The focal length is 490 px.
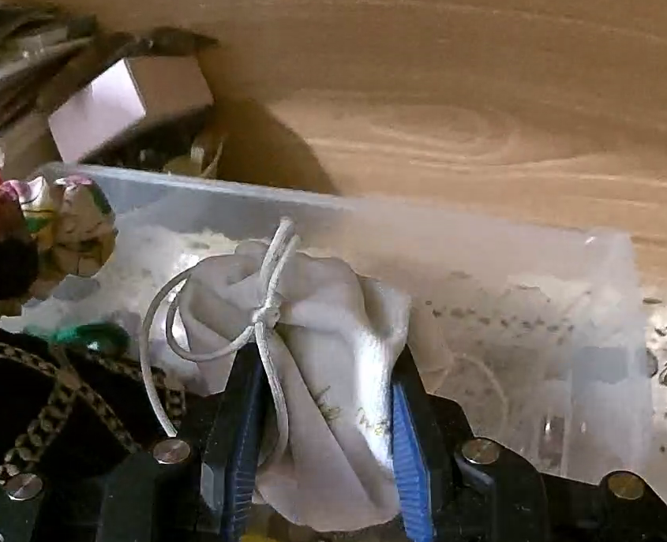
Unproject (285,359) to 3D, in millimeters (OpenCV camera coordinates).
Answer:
(-11, 20, 111)

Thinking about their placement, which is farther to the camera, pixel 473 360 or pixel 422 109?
pixel 422 109

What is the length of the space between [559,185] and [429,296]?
12.0 centimetres

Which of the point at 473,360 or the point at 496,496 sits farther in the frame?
the point at 473,360

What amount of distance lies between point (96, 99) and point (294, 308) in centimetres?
18.4

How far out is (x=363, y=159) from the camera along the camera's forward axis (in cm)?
29.1

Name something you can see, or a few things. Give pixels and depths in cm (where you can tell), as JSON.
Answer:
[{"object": "floral cloth", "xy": [71, 225], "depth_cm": 14.6}, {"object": "clear plastic box", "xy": [489, 225]}, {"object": "white drawstring pouch", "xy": [308, 296], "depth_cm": 11.8}]

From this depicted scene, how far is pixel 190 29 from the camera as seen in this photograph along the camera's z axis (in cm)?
25.8

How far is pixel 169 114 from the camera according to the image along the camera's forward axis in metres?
0.241

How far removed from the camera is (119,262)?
0.248 m

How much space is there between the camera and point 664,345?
0.180 m

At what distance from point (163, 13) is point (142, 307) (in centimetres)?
17.6

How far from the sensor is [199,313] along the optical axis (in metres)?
0.123

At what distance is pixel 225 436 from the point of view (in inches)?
3.22

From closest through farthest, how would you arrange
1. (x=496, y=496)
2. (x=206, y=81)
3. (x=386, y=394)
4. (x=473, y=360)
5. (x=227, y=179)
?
1. (x=496, y=496)
2. (x=386, y=394)
3. (x=473, y=360)
4. (x=206, y=81)
5. (x=227, y=179)

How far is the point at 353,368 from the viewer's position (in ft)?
0.370

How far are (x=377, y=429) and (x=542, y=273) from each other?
96 mm

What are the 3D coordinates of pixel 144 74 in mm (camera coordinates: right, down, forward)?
(-97, -100, 222)
